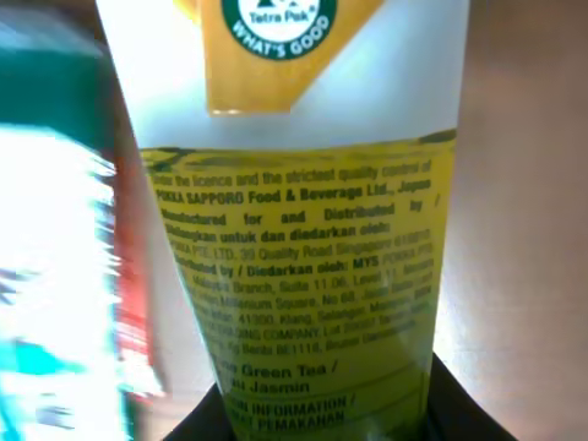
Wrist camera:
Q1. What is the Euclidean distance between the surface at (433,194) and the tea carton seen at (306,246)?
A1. ~0.019 metres

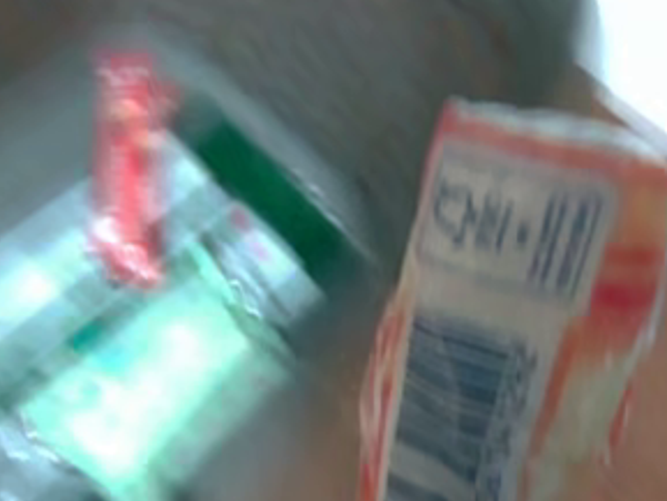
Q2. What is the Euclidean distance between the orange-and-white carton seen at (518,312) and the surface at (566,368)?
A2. ~0.007 metres

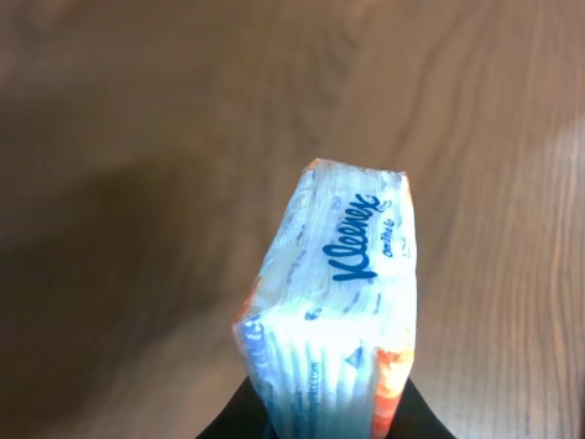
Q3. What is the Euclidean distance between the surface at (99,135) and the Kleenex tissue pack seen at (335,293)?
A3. ~0.213 metres

